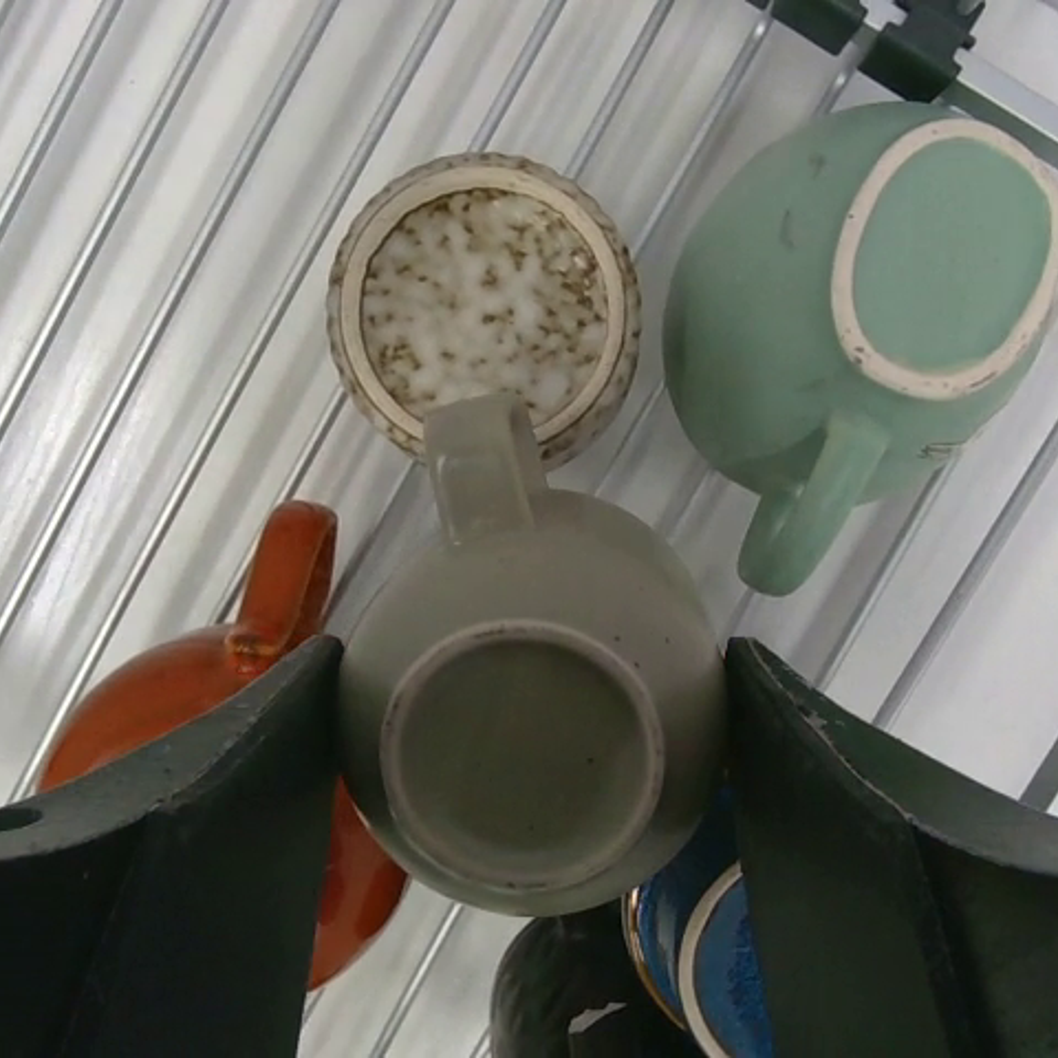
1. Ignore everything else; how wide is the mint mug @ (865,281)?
8.9 cm
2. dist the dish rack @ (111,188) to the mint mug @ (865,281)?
21.9 cm
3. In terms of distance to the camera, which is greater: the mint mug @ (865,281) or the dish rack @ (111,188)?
The dish rack
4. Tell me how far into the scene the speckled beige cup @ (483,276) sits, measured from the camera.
17.9 cm
